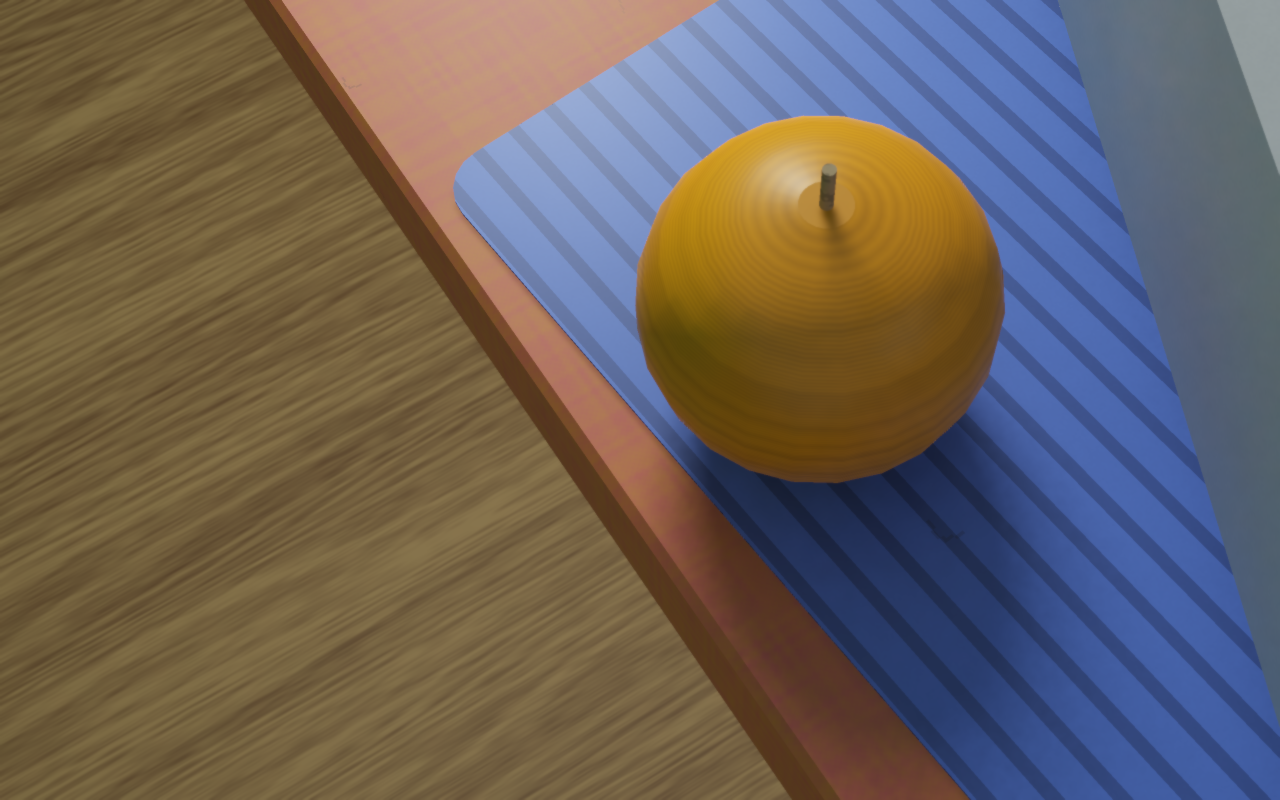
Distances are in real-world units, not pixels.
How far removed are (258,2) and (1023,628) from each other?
0.759 feet

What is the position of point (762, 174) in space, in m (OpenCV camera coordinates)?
(0.021, -0.039, 0.321)

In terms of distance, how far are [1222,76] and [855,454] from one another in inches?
3.53

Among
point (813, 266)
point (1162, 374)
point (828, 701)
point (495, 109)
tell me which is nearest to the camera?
point (813, 266)

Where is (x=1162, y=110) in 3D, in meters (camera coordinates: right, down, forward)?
(0.098, -0.055, 0.352)

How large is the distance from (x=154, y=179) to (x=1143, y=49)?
112.4 centimetres

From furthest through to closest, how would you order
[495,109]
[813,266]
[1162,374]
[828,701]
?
[495,109] → [1162,374] → [828,701] → [813,266]

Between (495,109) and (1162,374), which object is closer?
(1162,374)

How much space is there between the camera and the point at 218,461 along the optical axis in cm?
126.8

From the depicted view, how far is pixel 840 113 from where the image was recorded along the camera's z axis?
0.401 meters

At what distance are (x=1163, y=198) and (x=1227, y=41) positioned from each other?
49mm

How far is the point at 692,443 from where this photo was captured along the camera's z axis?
364 millimetres

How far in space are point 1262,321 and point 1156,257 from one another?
0.179ft

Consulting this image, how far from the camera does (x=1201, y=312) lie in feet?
1.133

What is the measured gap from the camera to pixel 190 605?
3.999 ft

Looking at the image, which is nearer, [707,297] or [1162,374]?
[707,297]

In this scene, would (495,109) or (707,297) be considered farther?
(495,109)

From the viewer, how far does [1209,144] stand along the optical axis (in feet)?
1.080

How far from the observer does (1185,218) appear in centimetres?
34.7

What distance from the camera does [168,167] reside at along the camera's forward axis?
138.7 cm

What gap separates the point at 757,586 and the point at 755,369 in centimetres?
5.4

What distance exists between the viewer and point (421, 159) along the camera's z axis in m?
0.400

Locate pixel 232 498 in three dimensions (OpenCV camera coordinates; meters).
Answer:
(-0.274, 0.066, 1.255)
